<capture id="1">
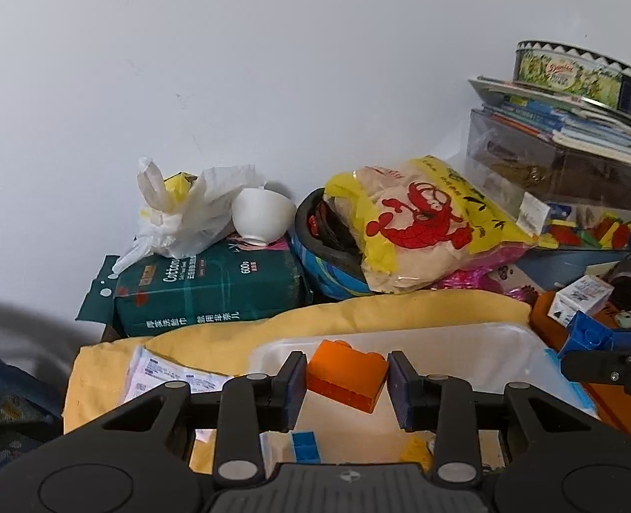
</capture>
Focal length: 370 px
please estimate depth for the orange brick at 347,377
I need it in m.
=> 0.131
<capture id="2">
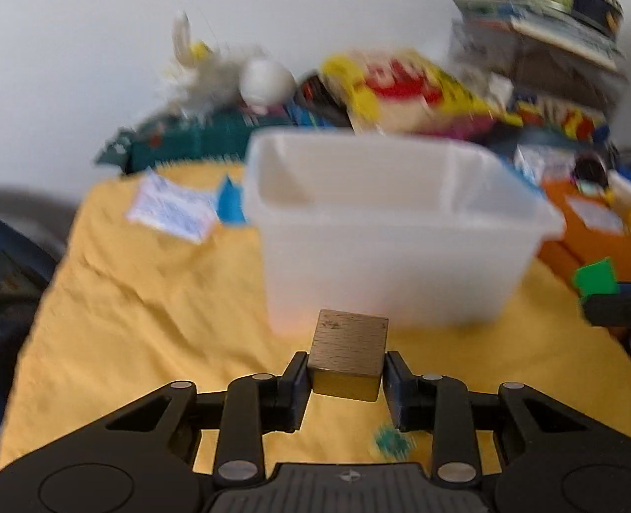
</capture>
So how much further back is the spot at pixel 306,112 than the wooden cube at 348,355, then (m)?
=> 0.439
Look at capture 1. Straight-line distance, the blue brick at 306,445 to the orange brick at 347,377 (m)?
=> 0.256
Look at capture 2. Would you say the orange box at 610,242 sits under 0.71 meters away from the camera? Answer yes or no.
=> yes
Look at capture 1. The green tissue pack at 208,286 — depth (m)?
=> 0.475
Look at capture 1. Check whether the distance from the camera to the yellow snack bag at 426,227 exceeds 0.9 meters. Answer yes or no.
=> no
